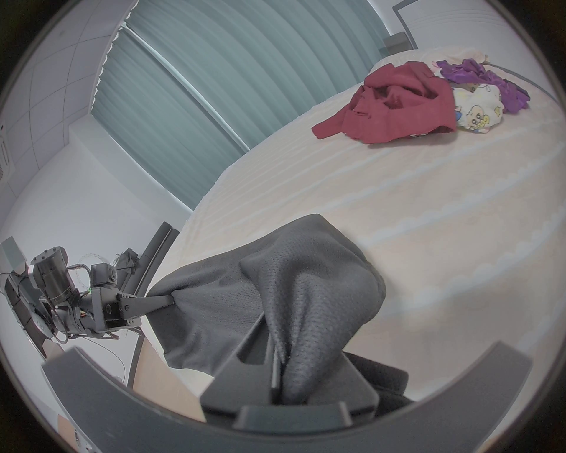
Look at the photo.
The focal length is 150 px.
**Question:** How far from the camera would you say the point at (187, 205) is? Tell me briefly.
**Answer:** Roughly 92.9 inches.

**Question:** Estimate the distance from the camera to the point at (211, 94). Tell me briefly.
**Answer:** It's 43.9 inches away.

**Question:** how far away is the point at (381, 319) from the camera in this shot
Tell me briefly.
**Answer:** Somewhere near 4.1 inches.

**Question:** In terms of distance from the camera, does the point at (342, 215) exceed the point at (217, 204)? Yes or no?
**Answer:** no

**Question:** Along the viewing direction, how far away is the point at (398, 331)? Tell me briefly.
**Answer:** It's roughly 3.5 inches from the lens.

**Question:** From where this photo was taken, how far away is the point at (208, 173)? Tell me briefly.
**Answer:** Maybe 73.2 inches.

